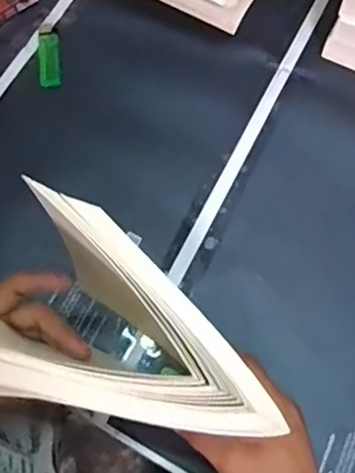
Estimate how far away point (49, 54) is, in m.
0.614
